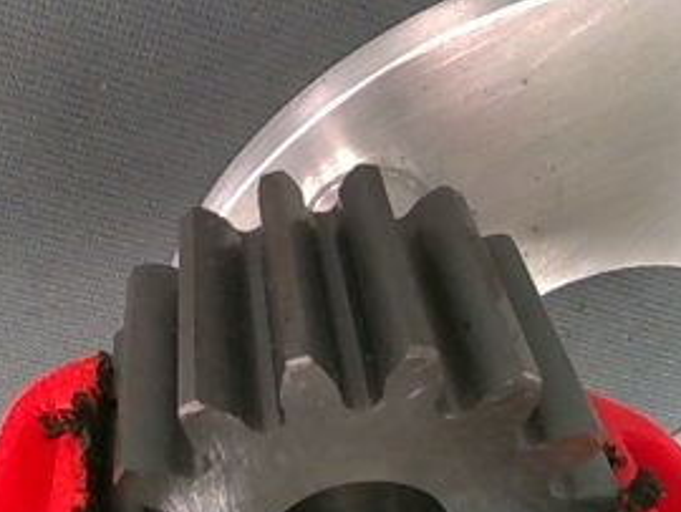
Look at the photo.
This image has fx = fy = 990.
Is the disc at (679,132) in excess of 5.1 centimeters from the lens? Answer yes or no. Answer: Yes
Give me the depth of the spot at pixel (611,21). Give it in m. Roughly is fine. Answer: 0.11 meters
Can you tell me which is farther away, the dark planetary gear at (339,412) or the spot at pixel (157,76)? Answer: The spot at pixel (157,76)
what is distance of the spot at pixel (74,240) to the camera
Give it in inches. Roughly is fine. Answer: 5 inches
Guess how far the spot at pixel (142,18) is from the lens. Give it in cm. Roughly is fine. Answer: 11 centimeters
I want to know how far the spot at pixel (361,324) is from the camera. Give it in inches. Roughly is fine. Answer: 3 inches
